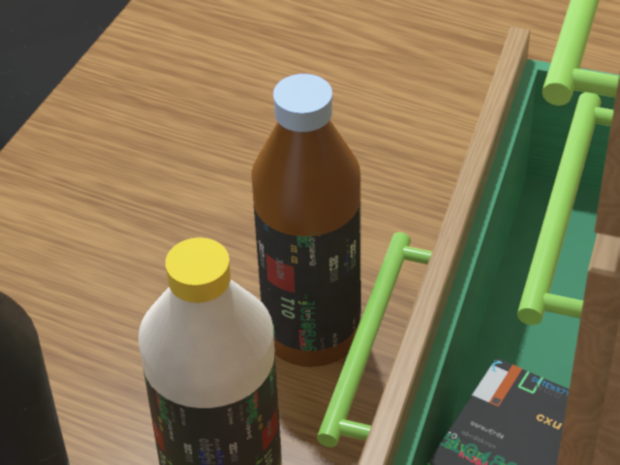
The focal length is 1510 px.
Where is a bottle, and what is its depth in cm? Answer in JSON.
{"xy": [308, 227], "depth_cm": 80.3}
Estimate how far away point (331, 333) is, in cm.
87.0
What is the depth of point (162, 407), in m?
0.755
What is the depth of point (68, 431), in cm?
86.1
